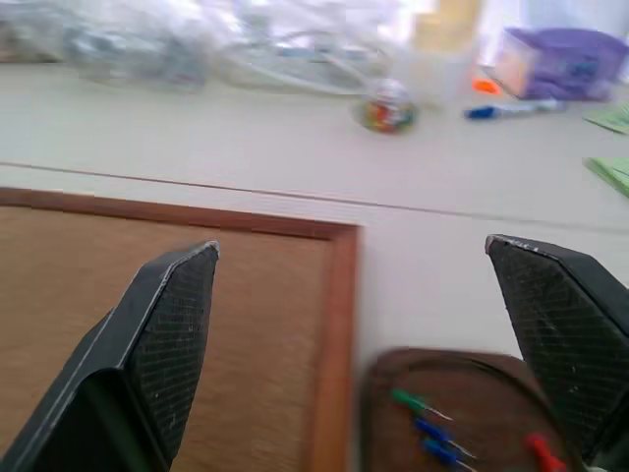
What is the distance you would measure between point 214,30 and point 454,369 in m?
0.43

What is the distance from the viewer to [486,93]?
48.5 centimetres

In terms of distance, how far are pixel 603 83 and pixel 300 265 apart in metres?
0.49

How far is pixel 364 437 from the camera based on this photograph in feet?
0.52

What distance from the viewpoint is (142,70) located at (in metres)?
0.46

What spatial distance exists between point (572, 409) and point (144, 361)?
0.248ft

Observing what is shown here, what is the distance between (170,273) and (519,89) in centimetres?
51.2

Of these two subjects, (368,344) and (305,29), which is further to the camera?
(305,29)

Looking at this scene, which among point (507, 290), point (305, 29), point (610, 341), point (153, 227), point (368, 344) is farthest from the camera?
point (305, 29)

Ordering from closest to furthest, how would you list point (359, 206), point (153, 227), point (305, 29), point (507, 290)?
point (507, 290), point (153, 227), point (359, 206), point (305, 29)

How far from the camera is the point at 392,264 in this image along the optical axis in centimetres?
24.7

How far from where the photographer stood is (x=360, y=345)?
7.82 inches

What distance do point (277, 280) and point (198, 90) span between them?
0.33 meters

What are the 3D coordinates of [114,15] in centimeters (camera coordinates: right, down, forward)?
(-24.2, -27.2, 47.6)

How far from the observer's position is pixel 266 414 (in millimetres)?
161

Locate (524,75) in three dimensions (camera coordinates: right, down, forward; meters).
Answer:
(0.253, -0.188, 0.453)

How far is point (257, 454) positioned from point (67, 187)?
0.25 meters

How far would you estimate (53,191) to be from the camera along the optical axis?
0.29 metres

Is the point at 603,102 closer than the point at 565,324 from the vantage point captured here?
No

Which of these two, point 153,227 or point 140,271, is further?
point 153,227

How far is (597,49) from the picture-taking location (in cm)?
44.8

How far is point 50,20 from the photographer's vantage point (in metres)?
0.47

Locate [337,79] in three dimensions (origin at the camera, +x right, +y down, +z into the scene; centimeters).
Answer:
(3.2, -18.0, 44.7)
